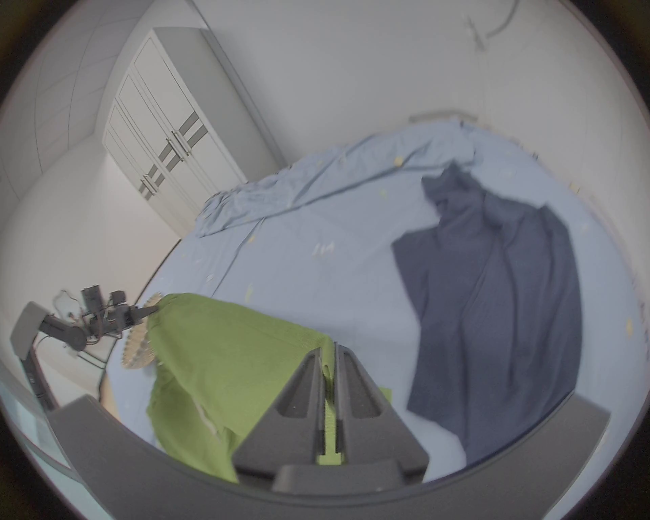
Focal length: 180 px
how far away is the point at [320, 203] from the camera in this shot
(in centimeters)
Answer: 53.6cm from the camera.
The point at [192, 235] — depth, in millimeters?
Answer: The camera is 1003mm from the point at [192, 235].
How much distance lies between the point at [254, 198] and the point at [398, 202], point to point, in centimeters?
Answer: Approximately 58.7cm.
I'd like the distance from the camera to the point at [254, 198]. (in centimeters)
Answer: 70.3cm from the camera.
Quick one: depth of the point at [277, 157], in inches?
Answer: Its depth is about 58.3in.
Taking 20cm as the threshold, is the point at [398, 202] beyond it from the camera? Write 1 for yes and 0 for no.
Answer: 1
